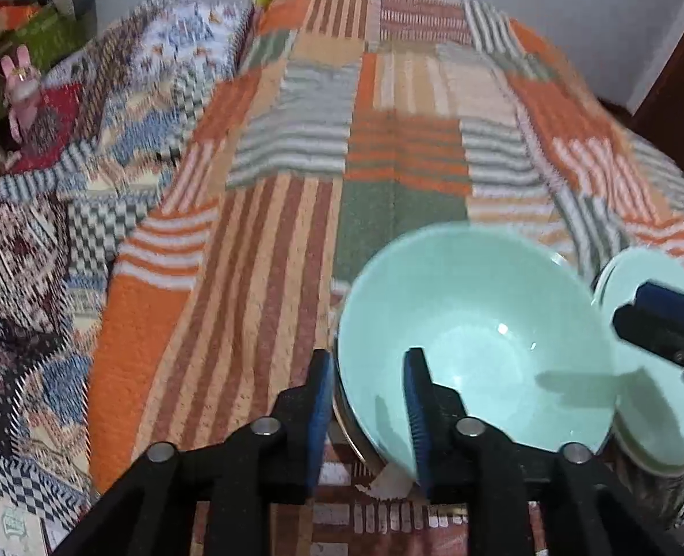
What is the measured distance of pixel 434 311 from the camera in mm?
190

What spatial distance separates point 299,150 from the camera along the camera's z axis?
311 millimetres

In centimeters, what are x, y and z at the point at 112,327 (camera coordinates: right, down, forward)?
(-18.2, 4.0, 23.5)

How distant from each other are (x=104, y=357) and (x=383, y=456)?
0.22 metres

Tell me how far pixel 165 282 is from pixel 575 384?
303 mm

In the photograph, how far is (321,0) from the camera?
22.49 inches

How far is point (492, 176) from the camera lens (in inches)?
12.10

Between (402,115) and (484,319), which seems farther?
(402,115)

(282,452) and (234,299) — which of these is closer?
(282,452)

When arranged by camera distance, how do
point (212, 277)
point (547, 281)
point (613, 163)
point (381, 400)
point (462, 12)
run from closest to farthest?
point (381, 400) → point (547, 281) → point (212, 277) → point (613, 163) → point (462, 12)

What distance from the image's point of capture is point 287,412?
0.09m

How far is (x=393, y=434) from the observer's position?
0.14 m

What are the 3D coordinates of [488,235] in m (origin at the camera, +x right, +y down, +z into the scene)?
(0.080, -0.023, 0.182)

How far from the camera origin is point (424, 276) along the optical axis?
0.18 meters

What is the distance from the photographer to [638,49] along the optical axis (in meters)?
1.21

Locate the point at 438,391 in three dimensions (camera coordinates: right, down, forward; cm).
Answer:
(2.6, 3.2, 9.2)

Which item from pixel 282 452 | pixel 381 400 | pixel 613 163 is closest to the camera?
pixel 282 452

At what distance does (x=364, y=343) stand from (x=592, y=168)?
32.7 centimetres

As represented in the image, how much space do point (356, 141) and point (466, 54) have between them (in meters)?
0.35

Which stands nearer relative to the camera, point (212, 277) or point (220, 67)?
point (212, 277)

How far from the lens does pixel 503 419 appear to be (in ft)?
0.55

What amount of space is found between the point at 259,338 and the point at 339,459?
3.40 inches

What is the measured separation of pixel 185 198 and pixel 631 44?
2413mm
